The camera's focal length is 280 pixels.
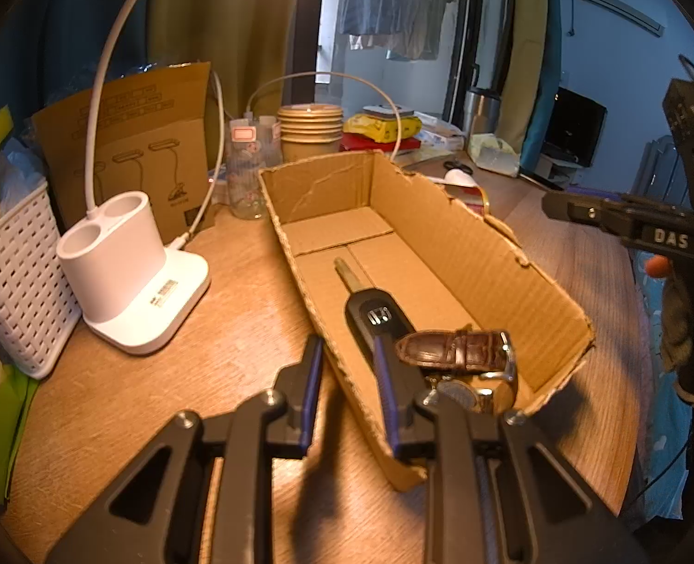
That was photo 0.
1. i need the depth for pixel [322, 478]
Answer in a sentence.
The depth is 4.6 in.
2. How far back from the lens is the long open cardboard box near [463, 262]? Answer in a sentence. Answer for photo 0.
I'd say 7.9 in.
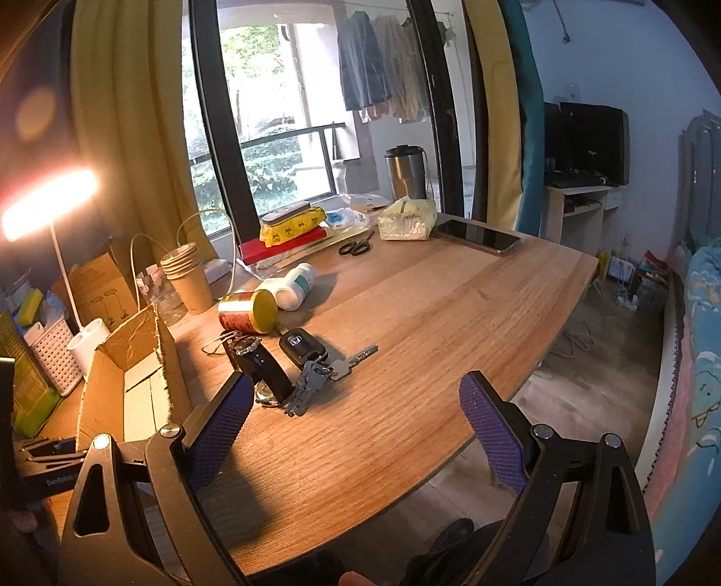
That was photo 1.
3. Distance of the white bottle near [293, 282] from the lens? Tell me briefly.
Roughly 14.7 in.
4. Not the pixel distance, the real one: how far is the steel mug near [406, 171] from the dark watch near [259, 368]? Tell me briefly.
About 19.6 in apart.
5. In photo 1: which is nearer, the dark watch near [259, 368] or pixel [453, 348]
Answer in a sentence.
The dark watch near [259, 368] is in front.
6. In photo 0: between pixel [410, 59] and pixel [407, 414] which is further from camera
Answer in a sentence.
Pixel [410, 59] is farther.
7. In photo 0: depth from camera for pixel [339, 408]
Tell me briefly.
5.9 in from the camera.
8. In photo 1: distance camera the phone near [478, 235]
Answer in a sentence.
It's about 17.9 in away.
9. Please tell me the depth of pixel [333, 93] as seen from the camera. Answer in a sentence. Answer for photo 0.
I'd say 77.2 in.
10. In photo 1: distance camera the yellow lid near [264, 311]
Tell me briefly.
Roughly 13.3 in.
